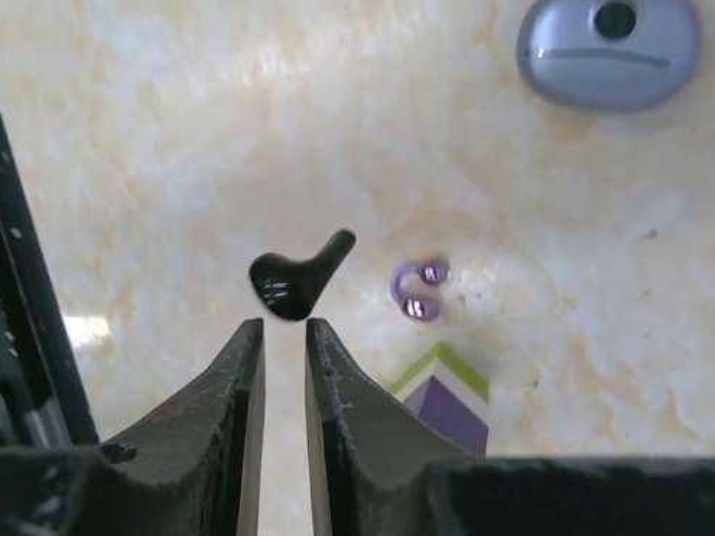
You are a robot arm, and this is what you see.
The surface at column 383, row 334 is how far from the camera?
12.1 in.
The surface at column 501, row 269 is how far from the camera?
11.4 in.
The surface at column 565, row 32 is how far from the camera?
9.2 in.
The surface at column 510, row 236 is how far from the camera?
11.2 in.
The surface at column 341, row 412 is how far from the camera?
3.6 in.
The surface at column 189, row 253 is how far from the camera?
12.5 in.
